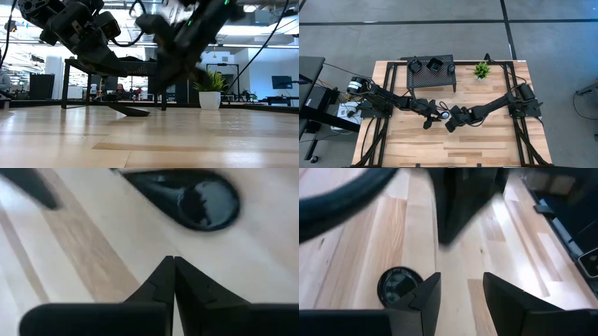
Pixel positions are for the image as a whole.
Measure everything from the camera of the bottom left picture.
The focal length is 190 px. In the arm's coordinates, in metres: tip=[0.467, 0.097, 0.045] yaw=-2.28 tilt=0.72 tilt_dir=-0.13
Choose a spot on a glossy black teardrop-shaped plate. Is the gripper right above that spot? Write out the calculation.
Glossy black teardrop-shaped plate: at (194, 198)
Going straight down, the gripper lands at: (195, 266)
Gap right in the picture ≈ 0.002 m
Gap up in the picture ≈ 0.054 m
Picture right, in the arm's axes = (cos(yaw), sin(yaw)) = (cos(-2.28), sin(-2.28)) = (-0.651, -0.759)
Picture up, in the arm's axes = (-sin(yaw), cos(yaw)) = (0.759, -0.651)
Move = gap right × picture right + gap up × picture up = 0.002 × (-0.651, -0.759) + 0.054 × (0.759, -0.651) = (0.040, -0.037) m
New position = tip + move = (0.467, 0.097) + (0.040, -0.037) = (0.507, 0.060) m
Length of the move = √(0.040² + (-0.037)²) = 0.054 m
Lined up (within 0.02 m)? 0.054 ≥ 0.02, so no
